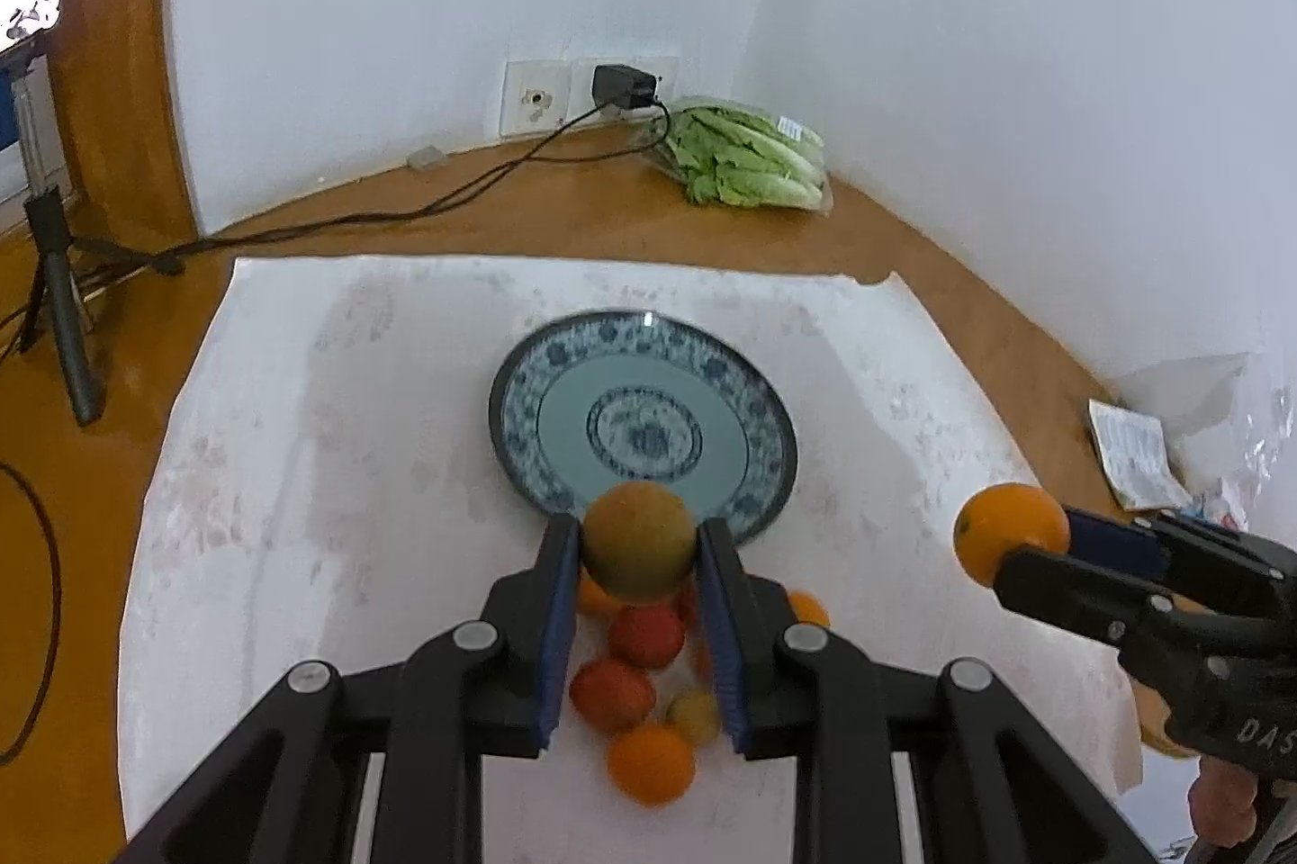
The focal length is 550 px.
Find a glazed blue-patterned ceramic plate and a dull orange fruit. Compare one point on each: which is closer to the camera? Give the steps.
Glazed blue-patterned ceramic plate: pixel (602, 398), depth ~ 32.4 cm
Dull orange fruit: pixel (1007, 516), depth ~ 11.8 cm
Comparison: 11.8 < 32.4
Answer: dull orange fruit
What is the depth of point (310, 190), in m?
0.429
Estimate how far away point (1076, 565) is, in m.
0.097
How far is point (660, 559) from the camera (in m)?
0.108
